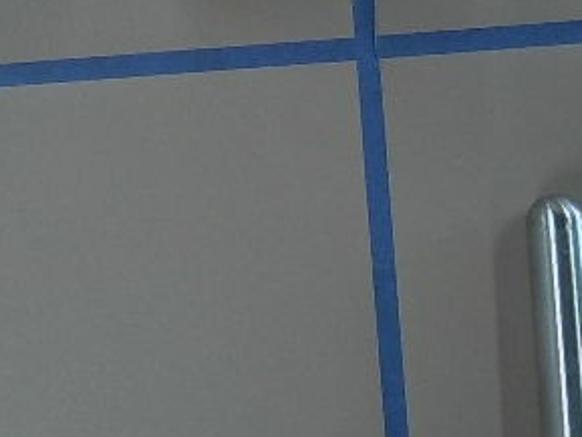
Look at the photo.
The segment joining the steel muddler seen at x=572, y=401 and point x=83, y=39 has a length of 252 mm.
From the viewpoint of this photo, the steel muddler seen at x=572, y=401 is 386 mm away.
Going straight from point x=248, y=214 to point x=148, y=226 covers 43 mm.
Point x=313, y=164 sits 397 mm from the camera.
